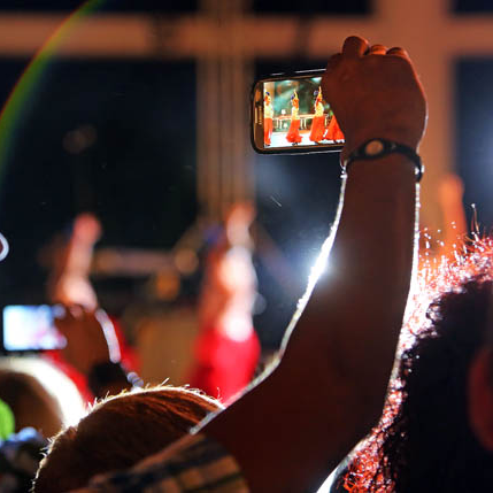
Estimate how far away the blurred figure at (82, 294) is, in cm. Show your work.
Opposite edges: (75, 217), (119, 392)
Physical size ≈ 20.9 cm
Size in pixels = √((119 − 75)² + (392 − 217)²) = 180 px
Focal length ≈ 2050 px
Distance from the camera = focal length × physical size ÷ size in pixels = 2050 × 20.9 ÷ 180 = 238.0 cm
